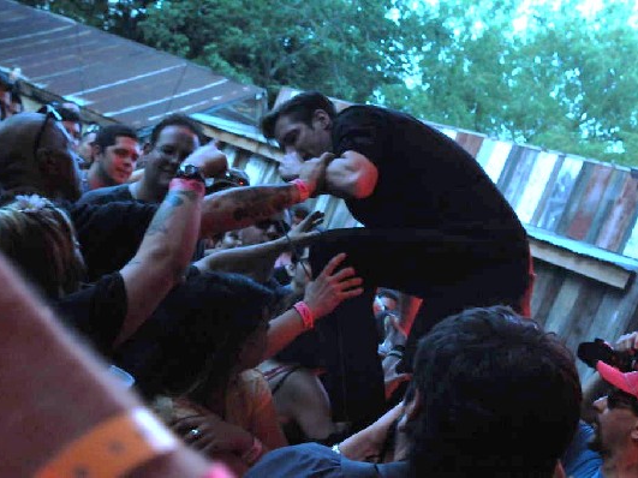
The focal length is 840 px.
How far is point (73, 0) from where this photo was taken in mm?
19253

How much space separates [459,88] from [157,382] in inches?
712

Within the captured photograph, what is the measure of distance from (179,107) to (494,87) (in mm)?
10513

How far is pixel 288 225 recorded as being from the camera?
462 cm

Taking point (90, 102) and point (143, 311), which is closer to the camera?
point (143, 311)

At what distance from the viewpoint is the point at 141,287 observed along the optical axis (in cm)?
213

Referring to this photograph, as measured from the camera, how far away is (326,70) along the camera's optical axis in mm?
18360

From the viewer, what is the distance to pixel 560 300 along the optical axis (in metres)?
6.66

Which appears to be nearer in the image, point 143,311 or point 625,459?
point 143,311

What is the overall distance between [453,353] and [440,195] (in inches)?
68.4

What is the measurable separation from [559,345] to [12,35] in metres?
13.8

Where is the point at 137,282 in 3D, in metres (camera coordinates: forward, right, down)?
(2.13, -0.46, 0.11)

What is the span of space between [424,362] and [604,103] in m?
19.4

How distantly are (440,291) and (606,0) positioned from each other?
20387 mm

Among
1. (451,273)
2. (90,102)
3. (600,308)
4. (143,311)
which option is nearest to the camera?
(143,311)

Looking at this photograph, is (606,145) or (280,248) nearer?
(280,248)

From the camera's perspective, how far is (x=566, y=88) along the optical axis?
20280mm

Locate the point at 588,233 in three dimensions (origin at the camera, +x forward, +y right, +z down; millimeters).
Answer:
(7919, 2537, -51)

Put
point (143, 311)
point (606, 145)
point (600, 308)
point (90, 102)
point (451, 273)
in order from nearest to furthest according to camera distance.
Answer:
point (143, 311) → point (451, 273) → point (600, 308) → point (90, 102) → point (606, 145)

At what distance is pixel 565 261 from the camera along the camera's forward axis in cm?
658

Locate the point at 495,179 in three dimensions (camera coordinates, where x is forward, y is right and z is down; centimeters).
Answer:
(925, 195, -66)

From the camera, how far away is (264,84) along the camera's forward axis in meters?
18.4

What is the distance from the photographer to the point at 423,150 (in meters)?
3.33
